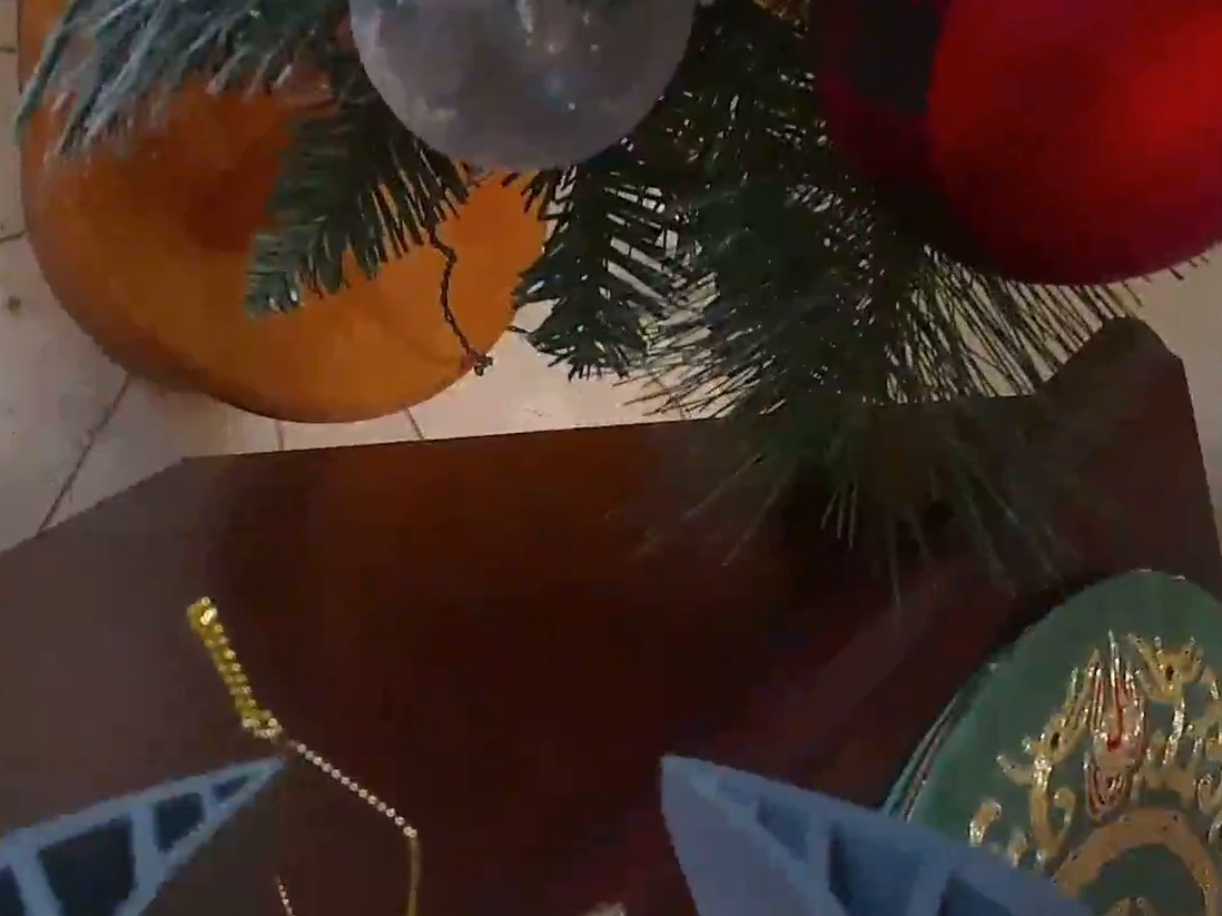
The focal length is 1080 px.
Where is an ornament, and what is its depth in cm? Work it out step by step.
Position in the image: (536, 79)
Edges: (352, 33), (680, 59)
Size in the image = √((680 − 352)² + (59 − 33)²) = 329 px
Real size ≈ 7.4 cm
Distance = focal length × real size ÷ size in the image = 1080 × 7.4 ÷ 329 = 24.3 cm
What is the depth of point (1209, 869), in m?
0.252
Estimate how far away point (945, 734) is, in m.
0.182
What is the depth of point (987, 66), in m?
0.136
